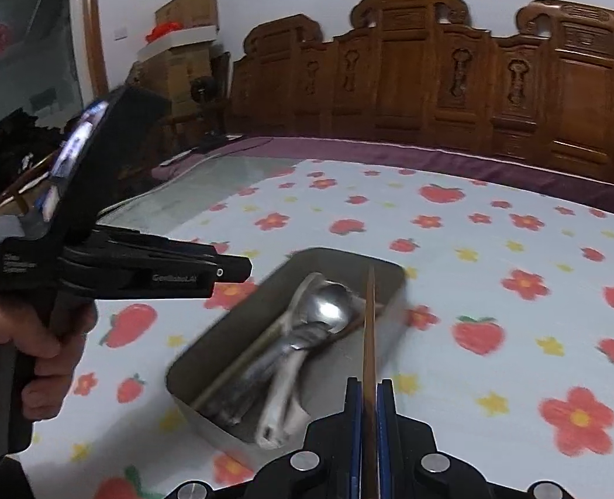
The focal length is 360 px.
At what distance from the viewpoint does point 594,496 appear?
0.452 feet

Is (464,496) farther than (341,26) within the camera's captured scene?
No

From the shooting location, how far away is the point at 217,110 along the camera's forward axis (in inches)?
76.70

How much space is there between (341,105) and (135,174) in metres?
1.104

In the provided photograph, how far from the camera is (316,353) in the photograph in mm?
311

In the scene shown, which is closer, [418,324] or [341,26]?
[418,324]

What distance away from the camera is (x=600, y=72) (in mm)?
804

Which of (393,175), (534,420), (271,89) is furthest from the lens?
(271,89)

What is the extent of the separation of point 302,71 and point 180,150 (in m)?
0.742

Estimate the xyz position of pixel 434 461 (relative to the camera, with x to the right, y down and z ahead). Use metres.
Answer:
(0.028, 0.048, 0.068)

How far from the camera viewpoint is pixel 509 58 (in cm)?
101.2

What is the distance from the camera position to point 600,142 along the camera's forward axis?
865 millimetres

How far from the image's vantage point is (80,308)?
0.555ft

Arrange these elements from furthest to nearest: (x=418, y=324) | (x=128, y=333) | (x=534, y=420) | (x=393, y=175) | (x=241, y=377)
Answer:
(x=393, y=175)
(x=128, y=333)
(x=418, y=324)
(x=241, y=377)
(x=534, y=420)

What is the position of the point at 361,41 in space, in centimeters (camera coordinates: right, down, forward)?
(19.4, -91.6, 137.2)

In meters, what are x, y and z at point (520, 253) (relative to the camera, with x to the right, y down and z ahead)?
(0.270, -0.003, 0.402)

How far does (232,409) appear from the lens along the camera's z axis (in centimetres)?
27.0

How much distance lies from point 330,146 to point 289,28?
0.755 metres

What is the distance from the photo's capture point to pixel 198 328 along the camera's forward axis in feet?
1.229

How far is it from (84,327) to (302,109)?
1645mm

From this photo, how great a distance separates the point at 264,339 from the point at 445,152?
1088mm

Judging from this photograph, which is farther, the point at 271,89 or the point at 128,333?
the point at 271,89

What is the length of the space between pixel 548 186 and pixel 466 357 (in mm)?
855
